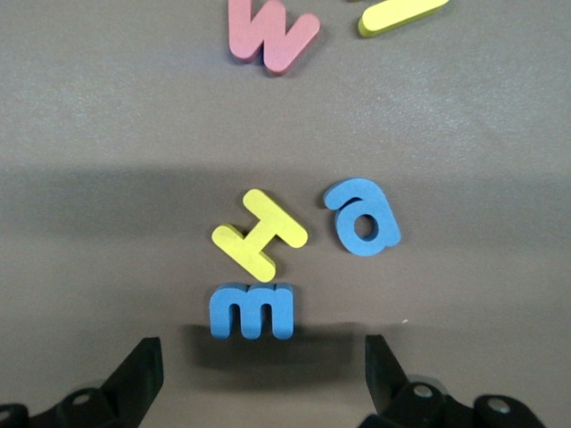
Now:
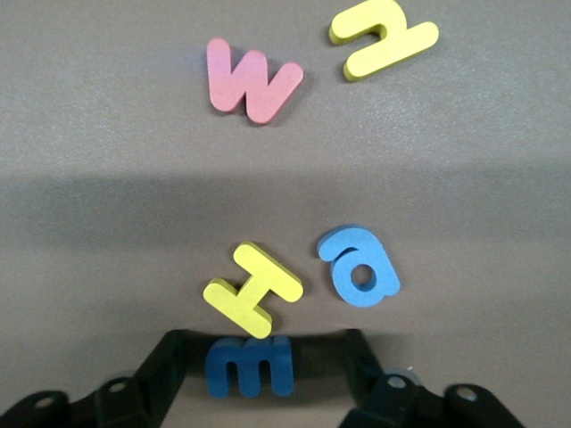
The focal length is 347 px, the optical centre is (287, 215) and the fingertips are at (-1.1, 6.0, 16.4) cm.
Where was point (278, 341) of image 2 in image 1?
[281, 286]
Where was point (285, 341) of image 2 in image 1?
[287, 287]
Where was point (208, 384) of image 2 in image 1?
[211, 325]
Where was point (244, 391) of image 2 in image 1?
[246, 334]
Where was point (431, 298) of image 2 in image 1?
[429, 253]
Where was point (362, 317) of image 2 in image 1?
[363, 269]
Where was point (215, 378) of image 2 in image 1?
[218, 319]
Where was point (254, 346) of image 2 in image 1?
[257, 291]
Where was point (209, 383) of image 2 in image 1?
[212, 324]
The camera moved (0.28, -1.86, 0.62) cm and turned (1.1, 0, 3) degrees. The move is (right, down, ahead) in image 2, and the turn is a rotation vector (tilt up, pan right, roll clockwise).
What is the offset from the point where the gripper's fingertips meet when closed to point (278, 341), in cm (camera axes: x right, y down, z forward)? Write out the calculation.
Same point in image 1: (281, 286)
Lens distortion: small
Without the rotation = (281, 286) rotated by (-1.1, 0, -3) degrees = (285, 293)
Parallax in y = 293 − 341 = -48 px
Pixels from centre = 293 − 215 = 78 px
Depth = (focal length × move down − pixels from centre × move ahead) ÷ parallax = (347 × (-1.86) − 78 × 0.62) ÷ (-48) = (-645.42 − 48.36) ÷ (-48) = -693.78 ÷ (-48) = 14.5 cm
Right of the camera = (x − centre x) × depth ÷ focal length = (278 − 287) × 14.5 ÷ 347 = -0.4 cm
Down from the camera = (y − centre y) × depth ÷ focal length = (341 − 215) × 14.5 ÷ 347 = 5.3 cm
From the fingertips = (right, down, depth) − fingertips = (-0.4, 5.3, 14.5) − (-1.1, 6.0, 16.4) = (0.7, -0.7, -1.9) cm
Between the fingers? yes
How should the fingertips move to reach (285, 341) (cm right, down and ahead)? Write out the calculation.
Same point in image 1: (287, 287)
Lens distortion: small
Without the rotation = (287, 287) rotated by (-1.1, 0, -3) degrees = (291, 294)
Parallax in y = 294 − 341 = -47 px
Pixels from centre = 294 − 215 = 79 px
Depth = (focal length × move down − pixels from centre × move ahead) ÷ parallax = (347 × (-1.86) − 79 × 0.62) ÷ (-47) = (-645.42 − 48.98) ÷ (-47) = -694.4 ÷ (-47) = 14.8 cm
Right of the camera = (x − centre x) × depth ÷ focal length = (285 − 287) × 14.8 ÷ 347 = -0.1 cm
Down from the camera = (y − centre y) × depth ÷ focal length = (341 − 215) × 14.8 ÷ 347 = 5.4 cm
From the fingertips = (right, down, depth) − fingertips = (-0.1, 5.4, 14.8) − (-1.1, 6.0, 16.4) = (1.0, -0.6, -1.6) cm
Between the fingers? yes
